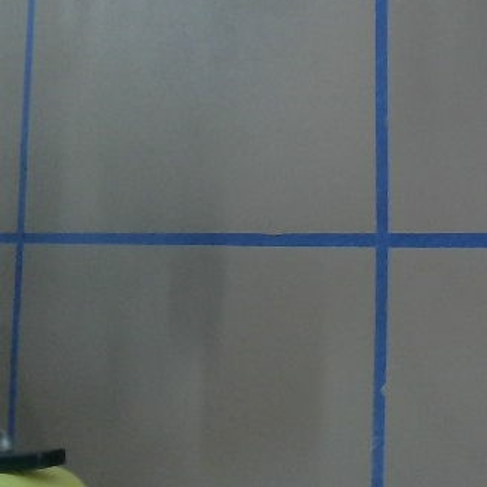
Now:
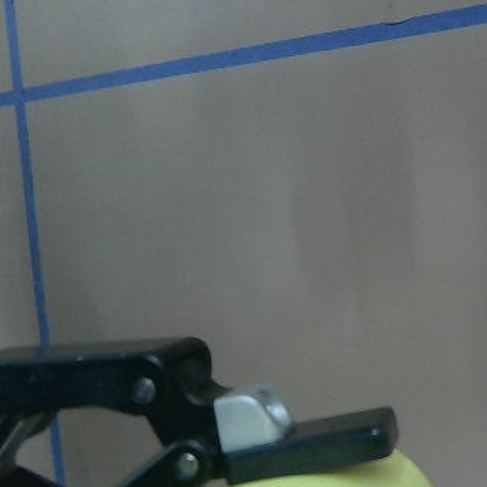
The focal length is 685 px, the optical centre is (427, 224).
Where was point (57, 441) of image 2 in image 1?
hidden
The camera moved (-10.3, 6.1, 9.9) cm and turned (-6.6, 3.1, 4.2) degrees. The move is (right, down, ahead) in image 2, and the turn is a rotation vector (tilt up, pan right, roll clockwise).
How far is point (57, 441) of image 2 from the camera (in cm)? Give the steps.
In image 1: hidden, so can't triangulate
Depth ≈ 48.6 cm
